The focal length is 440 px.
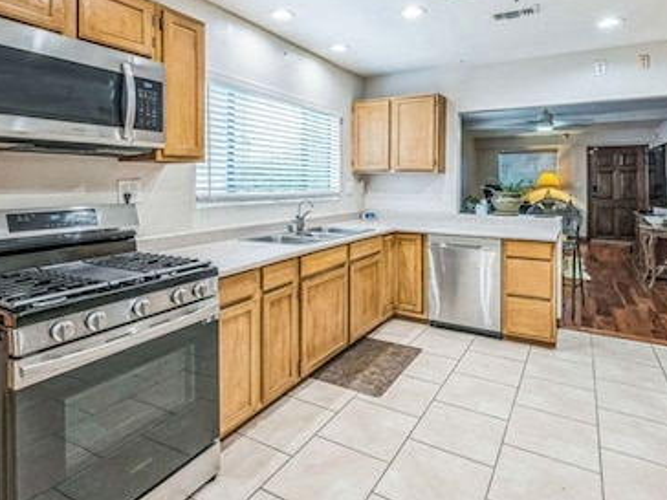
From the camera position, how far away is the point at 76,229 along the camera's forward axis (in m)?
2.09

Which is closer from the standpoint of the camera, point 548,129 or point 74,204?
point 74,204

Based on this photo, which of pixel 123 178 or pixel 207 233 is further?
pixel 207 233

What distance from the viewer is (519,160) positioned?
847 centimetres

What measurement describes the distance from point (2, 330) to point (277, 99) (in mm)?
2682

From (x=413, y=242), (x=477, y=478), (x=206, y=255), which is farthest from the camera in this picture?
(x=413, y=242)

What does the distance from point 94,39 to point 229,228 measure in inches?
59.0

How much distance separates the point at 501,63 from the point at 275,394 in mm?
3528

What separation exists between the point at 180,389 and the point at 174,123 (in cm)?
129

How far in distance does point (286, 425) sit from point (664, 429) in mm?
1999

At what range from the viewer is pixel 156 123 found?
210cm

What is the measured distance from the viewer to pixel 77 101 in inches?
71.3

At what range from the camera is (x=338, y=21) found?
3075 millimetres

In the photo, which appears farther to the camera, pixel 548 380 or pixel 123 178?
pixel 548 380

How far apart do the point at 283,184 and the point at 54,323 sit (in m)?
2.45

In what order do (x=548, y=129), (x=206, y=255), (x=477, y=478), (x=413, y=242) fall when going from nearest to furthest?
(x=477, y=478) < (x=206, y=255) < (x=413, y=242) < (x=548, y=129)

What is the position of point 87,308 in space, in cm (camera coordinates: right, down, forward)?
(-81, 18, 151)

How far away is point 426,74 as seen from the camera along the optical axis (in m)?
4.38

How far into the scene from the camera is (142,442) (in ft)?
5.76

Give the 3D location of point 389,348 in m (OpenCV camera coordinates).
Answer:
(0.44, 0.74, 3.53)

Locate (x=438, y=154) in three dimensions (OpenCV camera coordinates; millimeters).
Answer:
(1007, -928, 4136)

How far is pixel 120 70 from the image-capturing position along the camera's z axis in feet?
6.33

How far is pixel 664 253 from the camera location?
5.65 m
